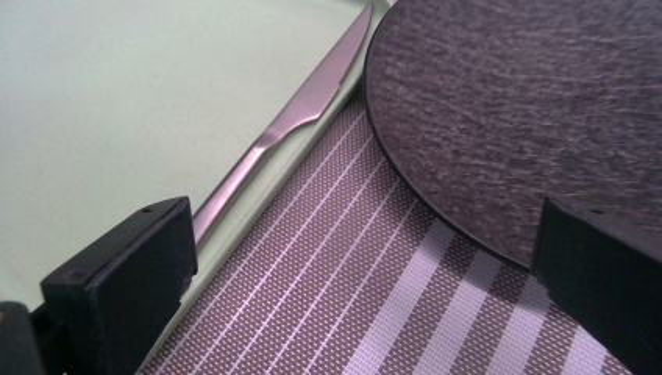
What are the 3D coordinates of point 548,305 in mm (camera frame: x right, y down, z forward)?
(90, 49, 139)

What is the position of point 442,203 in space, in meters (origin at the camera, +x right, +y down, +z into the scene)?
(0.046, 0.007, 0.139)

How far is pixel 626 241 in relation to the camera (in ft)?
0.212

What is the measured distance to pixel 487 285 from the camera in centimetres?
14.5

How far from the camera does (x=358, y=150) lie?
18.1 cm

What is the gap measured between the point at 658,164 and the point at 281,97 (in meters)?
0.188

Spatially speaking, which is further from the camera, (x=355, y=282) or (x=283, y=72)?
(x=283, y=72)

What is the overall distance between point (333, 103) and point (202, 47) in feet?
0.352

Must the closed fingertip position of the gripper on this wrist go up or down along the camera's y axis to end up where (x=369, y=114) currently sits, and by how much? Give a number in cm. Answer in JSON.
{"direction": "up", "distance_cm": 4.1}

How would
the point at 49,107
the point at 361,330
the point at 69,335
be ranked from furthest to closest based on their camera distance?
1. the point at 49,107
2. the point at 361,330
3. the point at 69,335

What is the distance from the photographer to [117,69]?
22.6cm

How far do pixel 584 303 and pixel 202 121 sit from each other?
0.193 meters

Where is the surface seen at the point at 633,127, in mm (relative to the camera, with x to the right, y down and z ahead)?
(147, -29, 163)

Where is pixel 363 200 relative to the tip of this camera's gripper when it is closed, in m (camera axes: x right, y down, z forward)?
(0.007, 0.000, 0.055)

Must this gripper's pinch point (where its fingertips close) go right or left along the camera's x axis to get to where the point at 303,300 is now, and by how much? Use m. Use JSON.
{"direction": "left", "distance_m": 0.020}

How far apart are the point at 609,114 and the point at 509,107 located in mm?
48

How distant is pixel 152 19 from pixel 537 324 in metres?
0.300

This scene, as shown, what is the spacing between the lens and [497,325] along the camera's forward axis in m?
0.137

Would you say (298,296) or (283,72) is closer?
(298,296)

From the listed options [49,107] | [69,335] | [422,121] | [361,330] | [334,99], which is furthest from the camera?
[49,107]

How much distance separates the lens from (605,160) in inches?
6.18

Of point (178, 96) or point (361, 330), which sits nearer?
point (361, 330)

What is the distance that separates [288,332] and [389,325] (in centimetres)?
4.2

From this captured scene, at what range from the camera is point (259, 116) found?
197mm

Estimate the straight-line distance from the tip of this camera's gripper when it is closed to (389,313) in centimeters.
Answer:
5.8

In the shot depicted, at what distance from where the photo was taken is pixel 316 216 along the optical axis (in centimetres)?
16.6

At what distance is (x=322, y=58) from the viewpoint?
213 millimetres
